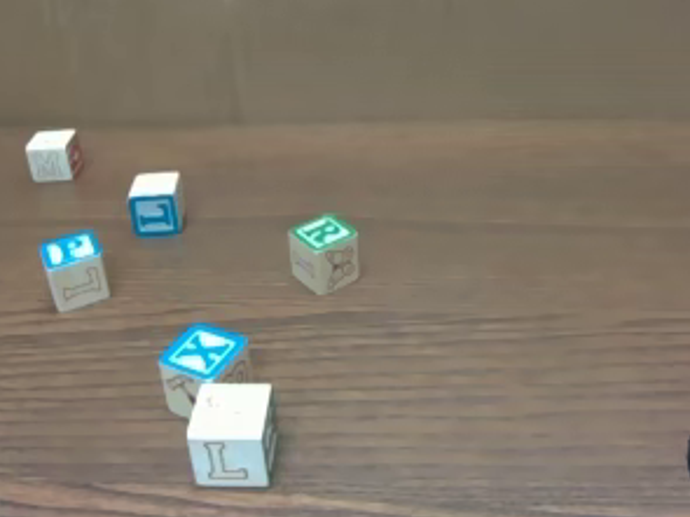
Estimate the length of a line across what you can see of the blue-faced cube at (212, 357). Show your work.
True size ~ 4.2 cm
Opposite edges: (162, 386), (246, 339)
Size in the image = sqrt((246 - 162)**2 + (386 - 339)**2) = 96 px
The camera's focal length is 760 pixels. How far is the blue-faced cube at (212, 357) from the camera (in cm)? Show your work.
Distance = focal length * true size / size in the image = 760 * 4.2 / 96 = 33.2 cm
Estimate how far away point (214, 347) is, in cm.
34.1
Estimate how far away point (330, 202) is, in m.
0.518
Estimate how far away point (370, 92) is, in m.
0.628
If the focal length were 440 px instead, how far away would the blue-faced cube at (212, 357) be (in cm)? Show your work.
Distance = focal length * true size / size in the image = 440 * 4.2 / 96 = 19.2 cm
